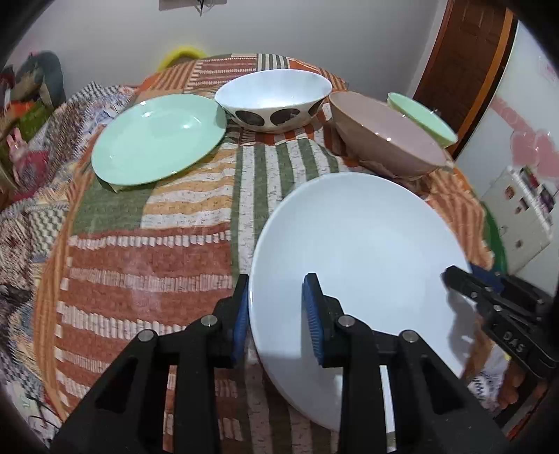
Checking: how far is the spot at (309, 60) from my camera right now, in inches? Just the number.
48.0
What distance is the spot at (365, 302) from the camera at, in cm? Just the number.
13.4
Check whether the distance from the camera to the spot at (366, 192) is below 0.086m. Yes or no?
no
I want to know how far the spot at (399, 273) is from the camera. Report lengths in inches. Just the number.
5.9
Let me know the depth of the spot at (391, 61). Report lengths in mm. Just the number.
1309
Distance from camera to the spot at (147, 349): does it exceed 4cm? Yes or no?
yes
